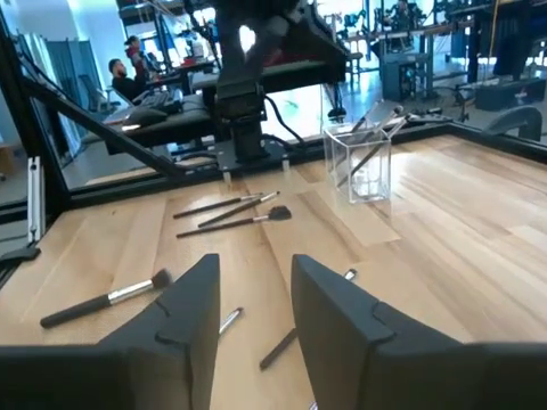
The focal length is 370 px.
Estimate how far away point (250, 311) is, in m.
0.330
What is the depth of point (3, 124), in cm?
471.5
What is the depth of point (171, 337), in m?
0.060
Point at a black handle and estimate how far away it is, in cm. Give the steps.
Location: (86, 308)
Endpoints: (41, 325), (109, 299)
Span in pixels = sqrt((109 - 41)^2 + (325 - 299)^2) = 73 px
Real span: about 6.8 cm
Depth = focal length * real span / span in pixels = 370 * 6.8 / 73 = 34.5 cm
